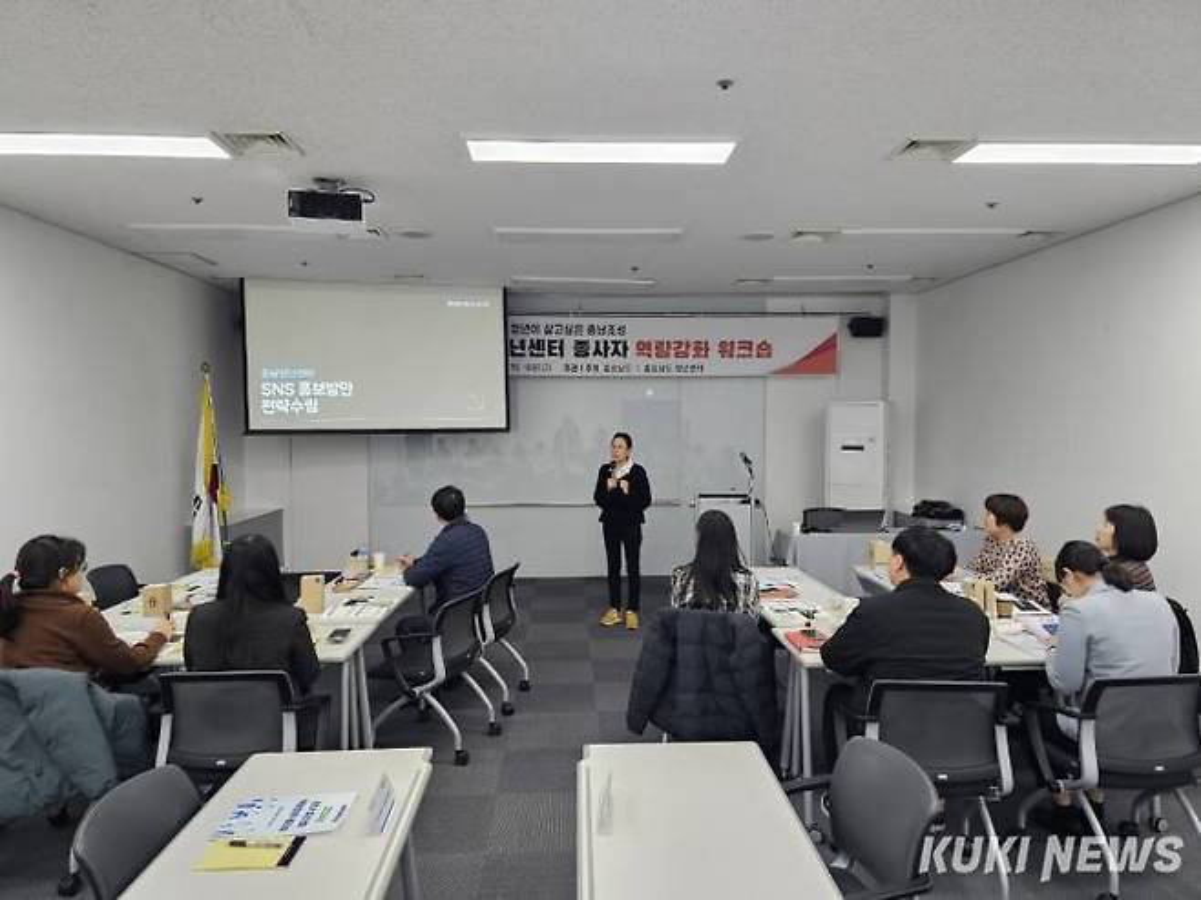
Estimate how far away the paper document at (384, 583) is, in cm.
443.9
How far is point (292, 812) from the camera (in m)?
1.90
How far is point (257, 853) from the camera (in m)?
1.73
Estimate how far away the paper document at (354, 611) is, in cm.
382.0
